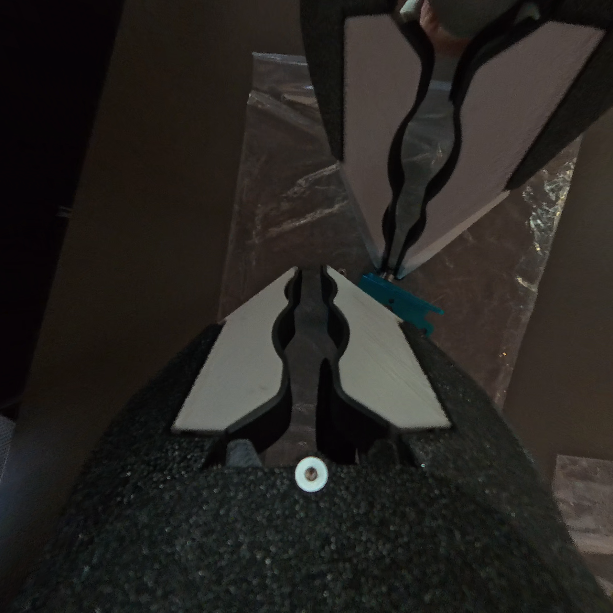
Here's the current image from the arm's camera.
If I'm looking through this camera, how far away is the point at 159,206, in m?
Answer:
0.168m
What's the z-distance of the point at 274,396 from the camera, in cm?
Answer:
7.1cm
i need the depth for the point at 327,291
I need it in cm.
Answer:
12.5cm
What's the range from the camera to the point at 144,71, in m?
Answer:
0.158m
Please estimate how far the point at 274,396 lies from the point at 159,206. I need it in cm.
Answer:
15.1cm
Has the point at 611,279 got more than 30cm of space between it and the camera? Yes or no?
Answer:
No
